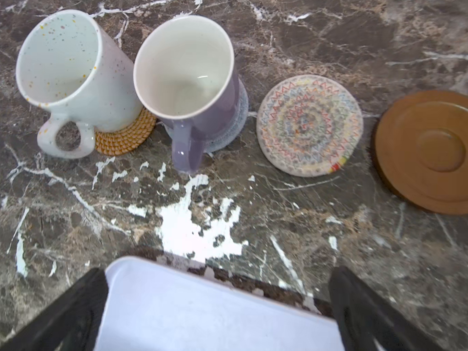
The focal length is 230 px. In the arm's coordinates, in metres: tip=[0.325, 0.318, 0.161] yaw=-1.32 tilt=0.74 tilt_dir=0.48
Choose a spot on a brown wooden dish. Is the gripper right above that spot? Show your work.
Brown wooden dish: at (443, 141)
Going straight down, the gripper lands at: (244, 238)
Error right in the image ≈ 0.188 m
Error up in the image ≈ 0.083 m
Image right, in the arm's axes = (cos(yaw), sin(yaw)) = (cos(-1.32), sin(-1.32)) = (0.248, -0.969)
Image up, in the arm's axes = (-sin(yaw), cos(yaw)) = (0.969, 0.248)
Move = error right × image right + error up × image up = 0.188 × (0.248, -0.969) + 0.083 × (0.969, 0.248) = (0.127, -0.162) m
Target = tip + move = (0.325, 0.318) + (0.127, -0.162) = (0.452, 0.156) m
Distance to move = √(0.127² + (-0.162)²) = 0.206 m
Lined up (within 0.02 m)? 0.206 ≥ 0.02, so no
